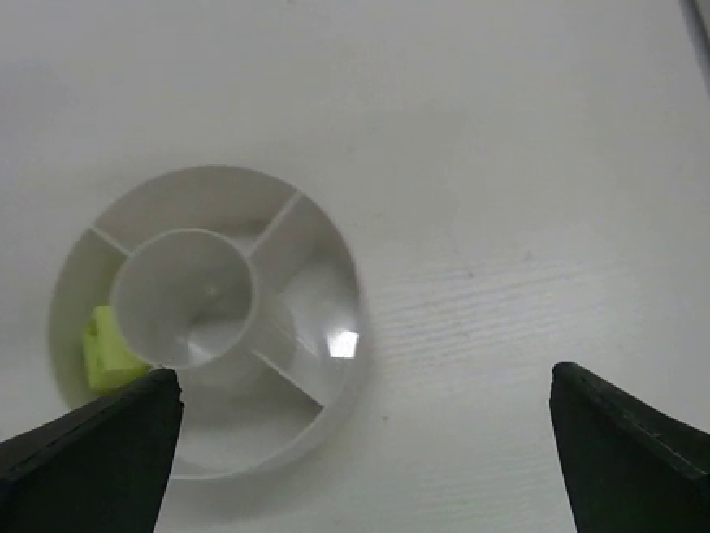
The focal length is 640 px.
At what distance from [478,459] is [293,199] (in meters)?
0.176

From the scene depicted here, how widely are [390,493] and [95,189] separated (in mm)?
268

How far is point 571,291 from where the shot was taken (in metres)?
0.378

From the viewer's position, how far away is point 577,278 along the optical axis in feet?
1.249

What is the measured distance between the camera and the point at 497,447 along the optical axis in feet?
1.160

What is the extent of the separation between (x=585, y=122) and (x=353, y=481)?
268 millimetres

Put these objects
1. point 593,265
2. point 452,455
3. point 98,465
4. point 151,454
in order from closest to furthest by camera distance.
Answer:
point 98,465
point 151,454
point 452,455
point 593,265

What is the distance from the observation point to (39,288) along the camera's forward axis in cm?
40.7

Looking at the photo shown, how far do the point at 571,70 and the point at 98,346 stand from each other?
0.336 metres

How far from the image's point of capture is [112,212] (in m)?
0.317

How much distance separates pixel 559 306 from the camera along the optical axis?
376mm

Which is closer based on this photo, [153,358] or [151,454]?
[151,454]

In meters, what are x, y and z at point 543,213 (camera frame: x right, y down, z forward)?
(0.117, -0.033, 0.396)

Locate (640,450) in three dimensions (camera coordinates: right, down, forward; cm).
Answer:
(4.2, 2.7, 9.1)

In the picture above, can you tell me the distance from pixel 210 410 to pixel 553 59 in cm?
31.3

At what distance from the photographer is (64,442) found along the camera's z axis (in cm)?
10.0

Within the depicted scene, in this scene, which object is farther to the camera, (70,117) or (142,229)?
(70,117)

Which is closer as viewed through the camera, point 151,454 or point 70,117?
point 151,454

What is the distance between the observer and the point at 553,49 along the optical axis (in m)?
0.432

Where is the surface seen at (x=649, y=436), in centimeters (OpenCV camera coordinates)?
(4.4, 2.6, 9.3)

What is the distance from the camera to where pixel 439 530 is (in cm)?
34.3

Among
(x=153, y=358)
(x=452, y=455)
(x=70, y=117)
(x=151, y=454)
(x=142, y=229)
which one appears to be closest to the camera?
(x=151, y=454)

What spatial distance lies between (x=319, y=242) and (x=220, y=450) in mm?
127
